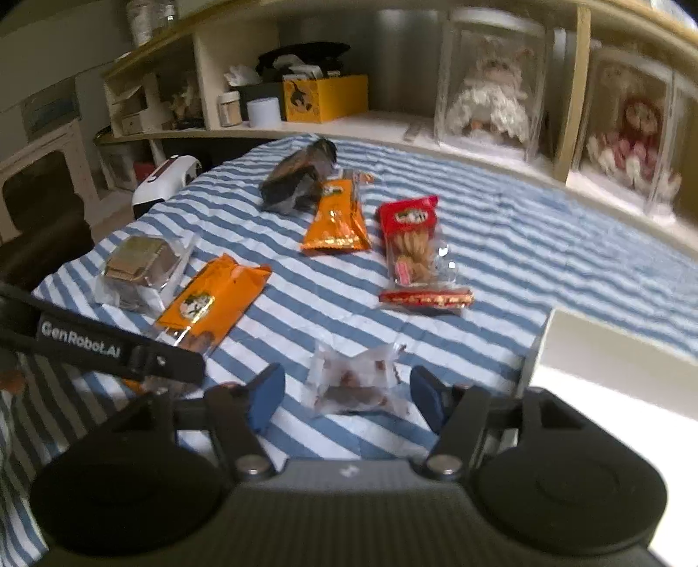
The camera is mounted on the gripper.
Of the spot at 99,293 and the white box at 610,361, the one with the larger depth is the spot at 99,293.
The straight-line distance between the white box at 610,361 and the spot at 406,326 is fifteen centimetres.
The orange packet at 213,301 is at a depth of twenty centimetres.
